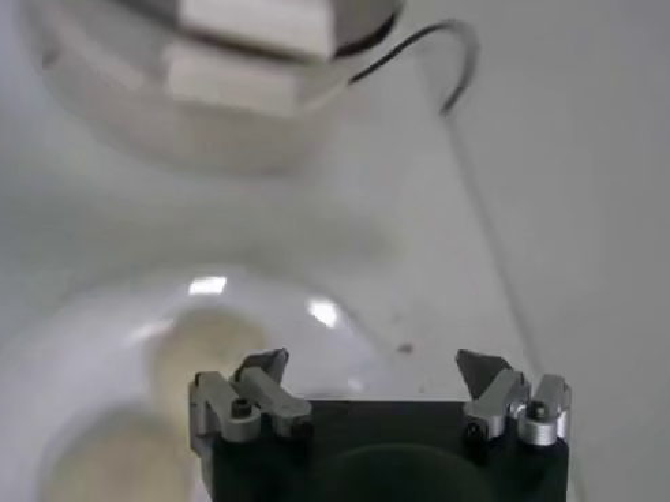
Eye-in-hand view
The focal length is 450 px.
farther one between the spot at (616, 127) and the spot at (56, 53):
the spot at (616, 127)
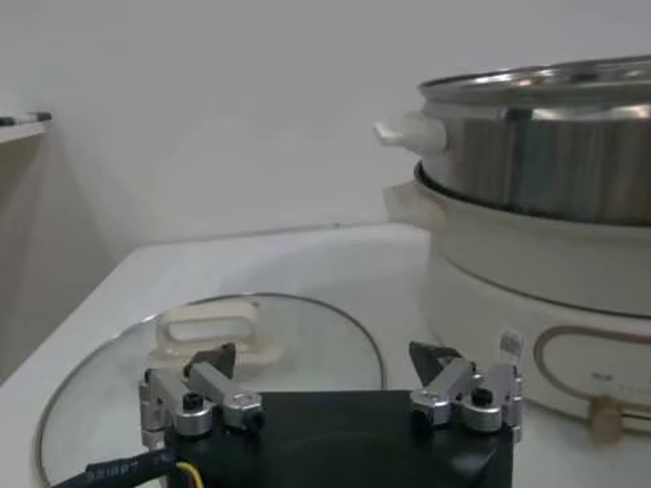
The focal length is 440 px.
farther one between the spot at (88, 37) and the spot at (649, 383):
the spot at (88, 37)
